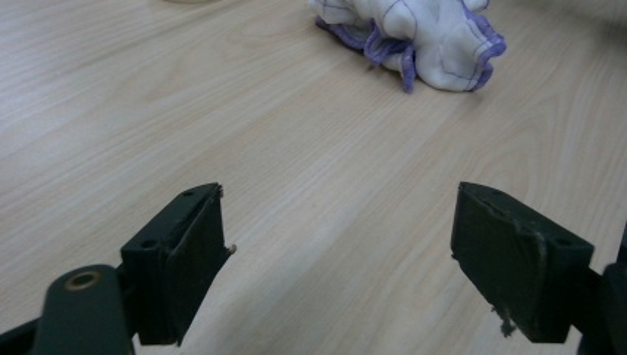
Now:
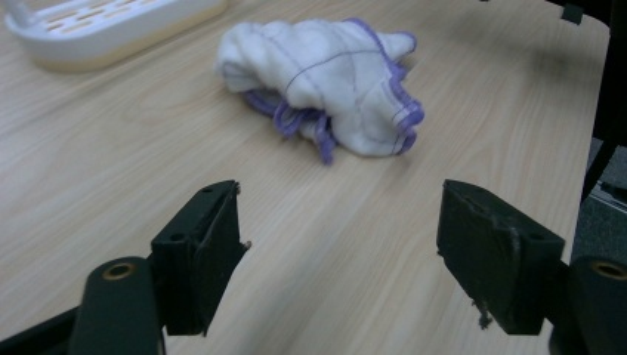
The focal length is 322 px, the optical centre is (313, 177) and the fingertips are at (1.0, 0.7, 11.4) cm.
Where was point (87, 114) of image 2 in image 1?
[198, 35]
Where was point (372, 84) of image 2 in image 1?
[454, 24]
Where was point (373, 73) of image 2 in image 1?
[454, 16]
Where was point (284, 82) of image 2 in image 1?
[382, 8]
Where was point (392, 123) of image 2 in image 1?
[473, 56]
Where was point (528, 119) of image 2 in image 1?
[595, 76]
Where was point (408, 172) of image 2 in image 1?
[481, 106]
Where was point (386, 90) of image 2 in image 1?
[471, 25]
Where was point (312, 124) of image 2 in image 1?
[398, 55]
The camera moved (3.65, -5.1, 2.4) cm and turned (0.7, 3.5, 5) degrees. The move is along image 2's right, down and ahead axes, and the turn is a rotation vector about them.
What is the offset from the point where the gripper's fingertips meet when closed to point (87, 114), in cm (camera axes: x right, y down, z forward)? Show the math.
Match in image 1: (198, 35)
Lens distortion: small
With the camera's turn undone = (198, 35) rotated by (-0.7, -3.5, -5) degrees = (164, 48)
Parallax in x = 164 - 87 = 77 px
Pixels from centre = 164 - 313 = -149 px
Depth = (focal length * move right - pixels from centre * move ahead) / parallax = (322 * 3.65 - (-149) * 2.4) / 77 = (1175.3 - (-357.6)) / 77 = 1532.9 / 77 = 19.9 cm
Right of the camera: about -14.1 cm
Down from the camera: about -4.0 cm
From the fingertips = (right, down, depth) - fingertips = (-14.1, -4.0, 19.9) - (1.0, 0.7, 11.4) = (-15.1, -4.7, 8.5) cm
Between the fingers? no
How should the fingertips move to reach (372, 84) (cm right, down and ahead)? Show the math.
Match in image 1: (454, 24)
Lens distortion: small
With the camera's turn undone = (454, 24) rotated by (-0.7, -3.5, -5) degrees = (417, 22)
Parallax in y = 22 - 84 = -62 px
Pixels from centre = 22 - 177 = -155 px
Depth = (focal length * move down - pixels from centre * move ahead) / parallax = (322 * (-5.1) - (-155) * 2.4) / (-62) = (-1642.2 - (-372)) / (-62) = -1270.2 / (-62) = 20.5 cm
Right of the camera = (x - centre x) * depth / focal length = (372 - 313) * 20.5 / 322 = 3.8 cm
Down from the camera = (y - centre y) * depth / focal length = (84 - 177) * 20.5 / 322 = -5.9 cm
From the fingertips = (right, down, depth) - fingertips = (3.8, -5.9, 20.5) - (1.0, 0.7, 11.4) = (2.8, -6.6, 9.1) cm
Between the fingers? no
